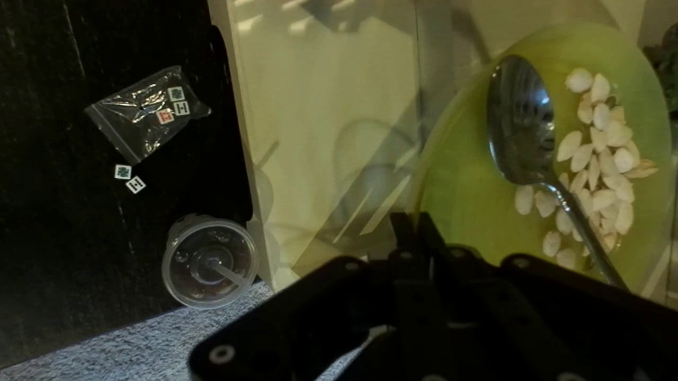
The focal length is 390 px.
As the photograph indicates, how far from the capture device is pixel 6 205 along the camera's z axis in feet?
1.39

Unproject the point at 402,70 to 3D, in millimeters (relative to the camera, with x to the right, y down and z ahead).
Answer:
(84, -171, 537)

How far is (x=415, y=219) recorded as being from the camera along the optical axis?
15.9 centimetres

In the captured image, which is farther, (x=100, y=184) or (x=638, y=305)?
(x=100, y=184)

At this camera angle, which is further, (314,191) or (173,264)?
(314,191)

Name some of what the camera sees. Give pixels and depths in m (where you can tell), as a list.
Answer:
- yellow plate (503, 228)
- spoon (521, 121): 0.185 m

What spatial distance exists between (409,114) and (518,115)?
1.247ft

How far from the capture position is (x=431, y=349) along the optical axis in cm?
7.7

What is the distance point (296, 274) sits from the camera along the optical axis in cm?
49.3

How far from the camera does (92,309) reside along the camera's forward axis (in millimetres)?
478

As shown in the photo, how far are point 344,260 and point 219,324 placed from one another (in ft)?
3.20

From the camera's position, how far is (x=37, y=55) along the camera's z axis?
1.364ft

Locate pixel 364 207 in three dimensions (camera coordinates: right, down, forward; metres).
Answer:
(0.032, 0.020, 0.545)

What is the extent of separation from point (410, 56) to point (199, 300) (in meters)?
0.41

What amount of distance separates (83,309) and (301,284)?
487 millimetres

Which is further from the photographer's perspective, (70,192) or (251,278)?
(70,192)

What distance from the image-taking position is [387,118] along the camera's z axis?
0.54m

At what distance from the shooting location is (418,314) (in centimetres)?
9.1
